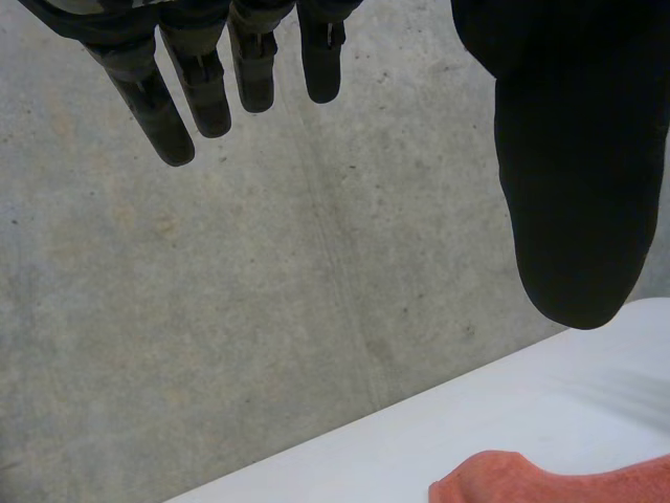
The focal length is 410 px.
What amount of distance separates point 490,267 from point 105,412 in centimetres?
70.5

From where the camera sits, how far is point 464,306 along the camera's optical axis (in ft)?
2.554

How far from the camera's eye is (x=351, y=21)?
2.387ft

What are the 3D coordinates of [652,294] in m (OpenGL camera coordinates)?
(0.705, -0.089, -0.906)

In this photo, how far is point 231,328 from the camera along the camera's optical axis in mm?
664

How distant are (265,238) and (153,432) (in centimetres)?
34.8

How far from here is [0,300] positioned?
0.583 metres

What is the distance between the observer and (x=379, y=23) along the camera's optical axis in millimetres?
740

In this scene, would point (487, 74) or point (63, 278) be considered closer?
point (63, 278)

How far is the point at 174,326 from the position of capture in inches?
25.26

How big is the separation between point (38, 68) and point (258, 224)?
15.31 inches

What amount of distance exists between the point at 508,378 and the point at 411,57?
1.987 ft

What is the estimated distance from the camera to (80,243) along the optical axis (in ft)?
2.000

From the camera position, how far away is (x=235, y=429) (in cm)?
66.3

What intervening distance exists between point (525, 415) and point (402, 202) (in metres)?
0.397

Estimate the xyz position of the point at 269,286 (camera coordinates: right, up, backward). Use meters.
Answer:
(-0.110, -0.052, -0.682)

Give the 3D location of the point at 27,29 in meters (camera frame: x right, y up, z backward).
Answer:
(-0.448, 0.327, -0.593)

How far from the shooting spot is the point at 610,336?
2.485ft

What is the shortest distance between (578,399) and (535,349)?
180 millimetres
